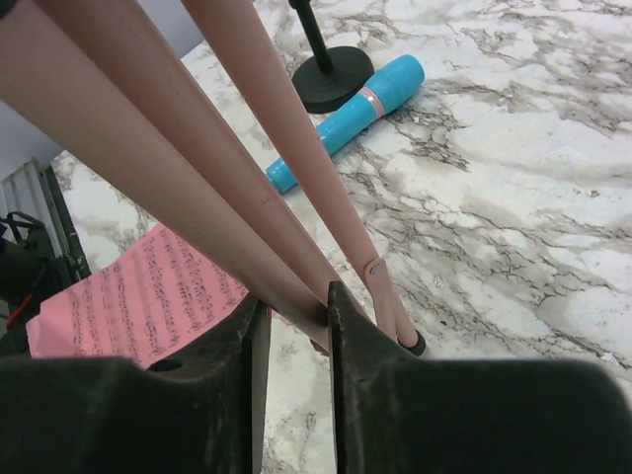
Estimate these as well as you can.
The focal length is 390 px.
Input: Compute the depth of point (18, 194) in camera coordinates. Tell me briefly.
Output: Roughly 634mm.
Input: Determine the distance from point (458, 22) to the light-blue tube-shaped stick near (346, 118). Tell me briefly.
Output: Estimated: 215mm.
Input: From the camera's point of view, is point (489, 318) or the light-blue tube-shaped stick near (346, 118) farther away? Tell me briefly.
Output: The light-blue tube-shaped stick near (346, 118).
